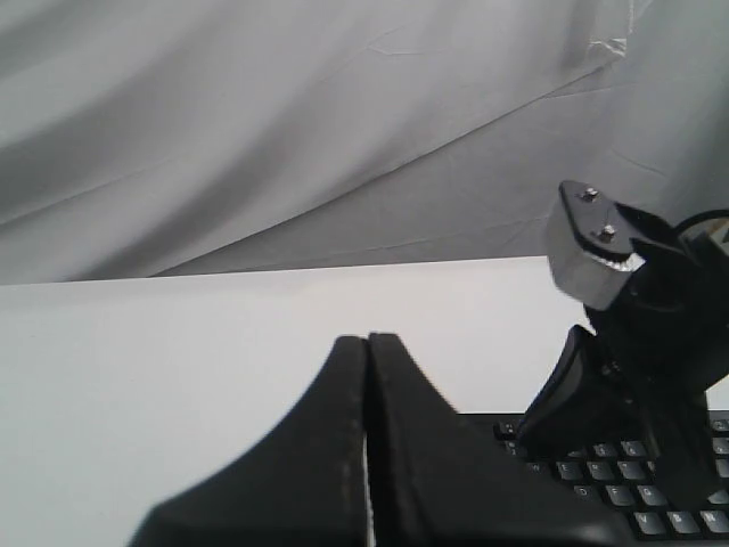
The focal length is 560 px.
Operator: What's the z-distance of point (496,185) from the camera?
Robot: 720 millimetres
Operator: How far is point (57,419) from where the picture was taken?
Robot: 361 millimetres
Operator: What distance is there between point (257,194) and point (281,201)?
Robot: 32 millimetres
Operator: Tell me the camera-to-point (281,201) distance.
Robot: 743 millimetres
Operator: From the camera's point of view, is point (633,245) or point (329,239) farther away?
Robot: point (329,239)
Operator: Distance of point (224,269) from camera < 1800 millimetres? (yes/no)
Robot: yes
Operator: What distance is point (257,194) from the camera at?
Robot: 739 millimetres
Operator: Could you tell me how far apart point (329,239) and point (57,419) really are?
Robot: 451 millimetres
